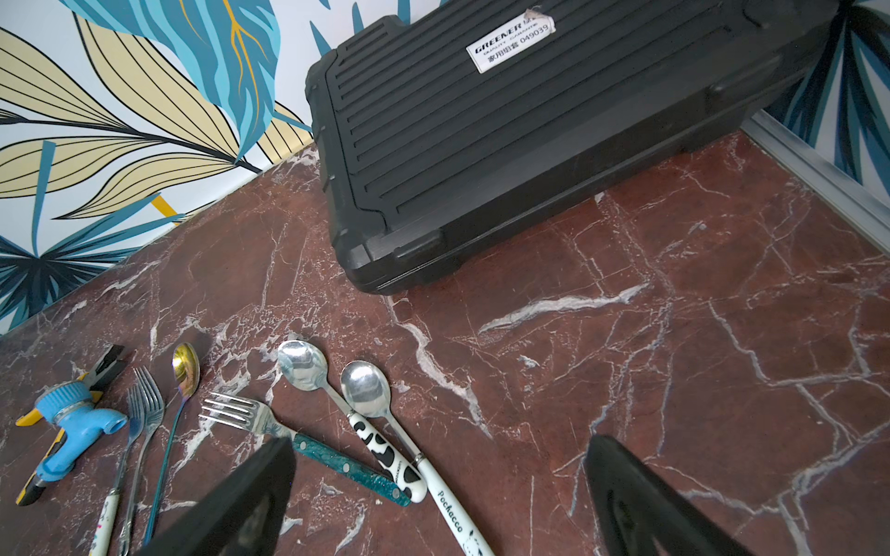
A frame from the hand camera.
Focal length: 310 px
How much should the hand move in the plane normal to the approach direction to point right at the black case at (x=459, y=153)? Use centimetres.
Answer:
Shift 1.4 cm right and 5.8 cm up.
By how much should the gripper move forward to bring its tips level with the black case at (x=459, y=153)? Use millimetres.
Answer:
The black case at (x=459, y=153) is 187 mm ahead.
